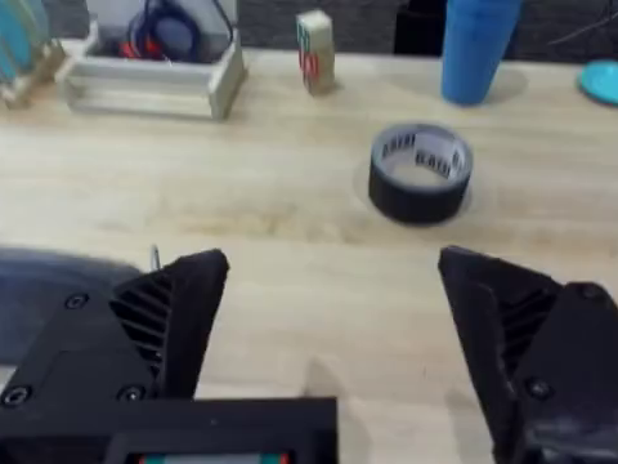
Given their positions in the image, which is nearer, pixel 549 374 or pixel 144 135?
pixel 549 374

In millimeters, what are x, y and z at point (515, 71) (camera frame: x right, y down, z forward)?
(264, -205, 588)

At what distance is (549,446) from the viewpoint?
0.315ft

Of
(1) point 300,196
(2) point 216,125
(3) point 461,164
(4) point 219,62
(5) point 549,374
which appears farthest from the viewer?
(4) point 219,62

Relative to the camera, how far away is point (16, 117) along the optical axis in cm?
55.8

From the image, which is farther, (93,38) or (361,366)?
(93,38)

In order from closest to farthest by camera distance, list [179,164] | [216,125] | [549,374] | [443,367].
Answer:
[549,374]
[443,367]
[179,164]
[216,125]

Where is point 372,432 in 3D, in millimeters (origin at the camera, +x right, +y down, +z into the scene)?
(45, 140, 329)

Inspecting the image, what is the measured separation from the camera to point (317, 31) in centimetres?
49.9

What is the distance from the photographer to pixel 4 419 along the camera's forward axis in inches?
4.25

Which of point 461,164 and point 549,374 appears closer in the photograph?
point 549,374

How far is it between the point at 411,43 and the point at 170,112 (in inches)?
42.50

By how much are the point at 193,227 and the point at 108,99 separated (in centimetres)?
22.6

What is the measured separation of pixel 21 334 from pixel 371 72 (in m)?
0.468

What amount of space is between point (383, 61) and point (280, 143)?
8.09 inches

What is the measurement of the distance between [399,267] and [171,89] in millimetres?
341

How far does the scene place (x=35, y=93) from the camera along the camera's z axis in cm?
58.6

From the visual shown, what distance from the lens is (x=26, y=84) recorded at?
575 mm

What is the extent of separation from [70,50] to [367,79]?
0.402 metres

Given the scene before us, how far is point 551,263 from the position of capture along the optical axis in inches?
15.99

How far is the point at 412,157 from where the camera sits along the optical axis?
1.575ft

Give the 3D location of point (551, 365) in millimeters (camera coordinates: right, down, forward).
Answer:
(59, 33, 113)

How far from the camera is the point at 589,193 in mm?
455
